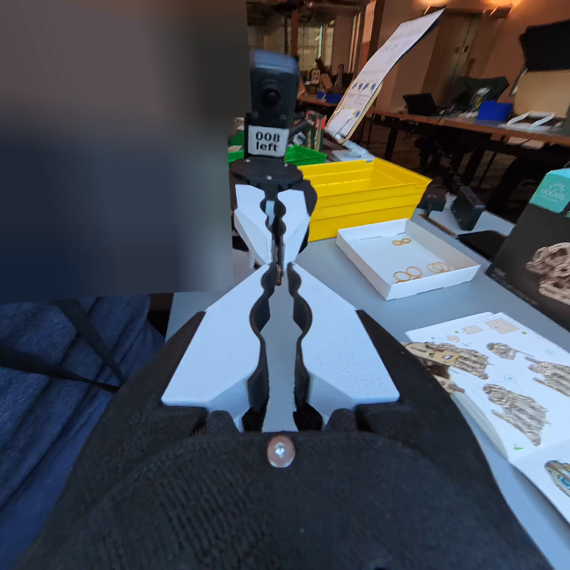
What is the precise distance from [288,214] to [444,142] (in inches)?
98.97

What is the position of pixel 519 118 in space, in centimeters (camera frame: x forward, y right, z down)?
(152.8, 149.8, -106.7)

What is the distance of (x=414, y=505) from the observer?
43mm

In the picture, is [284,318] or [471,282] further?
[471,282]

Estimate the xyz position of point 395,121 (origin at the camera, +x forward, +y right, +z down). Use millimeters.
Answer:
(2507, 1156, -1716)

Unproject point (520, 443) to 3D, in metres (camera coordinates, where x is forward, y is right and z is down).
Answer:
(0.224, 0.220, 0.148)

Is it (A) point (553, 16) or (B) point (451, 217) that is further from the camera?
(A) point (553, 16)

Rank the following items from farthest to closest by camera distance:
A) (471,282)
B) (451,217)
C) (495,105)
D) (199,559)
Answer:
(495,105) > (451,217) > (471,282) > (199,559)

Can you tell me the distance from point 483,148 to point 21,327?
2425 millimetres

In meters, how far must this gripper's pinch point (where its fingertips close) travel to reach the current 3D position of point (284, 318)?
0.22

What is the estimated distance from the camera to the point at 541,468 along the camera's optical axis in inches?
8.31

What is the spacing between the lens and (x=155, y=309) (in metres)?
0.45

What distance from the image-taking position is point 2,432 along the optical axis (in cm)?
16.6

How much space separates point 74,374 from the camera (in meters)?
0.20

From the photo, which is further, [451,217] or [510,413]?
[451,217]

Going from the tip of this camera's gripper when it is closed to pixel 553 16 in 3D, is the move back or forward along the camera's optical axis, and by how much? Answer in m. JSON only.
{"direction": "forward", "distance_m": 4.349}

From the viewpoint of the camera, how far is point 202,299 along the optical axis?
39.4cm

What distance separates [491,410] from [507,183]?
2.35m

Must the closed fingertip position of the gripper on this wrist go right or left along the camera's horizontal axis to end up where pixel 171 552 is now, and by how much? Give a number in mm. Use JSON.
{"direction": "left", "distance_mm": 17}

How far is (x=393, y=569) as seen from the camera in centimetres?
3.7

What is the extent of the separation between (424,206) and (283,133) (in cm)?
55.4

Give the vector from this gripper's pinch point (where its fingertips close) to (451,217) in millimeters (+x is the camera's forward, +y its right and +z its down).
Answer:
(449, 420, -157)

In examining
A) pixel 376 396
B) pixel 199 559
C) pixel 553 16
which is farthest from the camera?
pixel 553 16

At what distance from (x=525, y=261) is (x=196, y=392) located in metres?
0.49

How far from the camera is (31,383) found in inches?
7.19

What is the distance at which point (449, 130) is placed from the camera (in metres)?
1.92

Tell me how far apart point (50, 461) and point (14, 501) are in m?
0.03
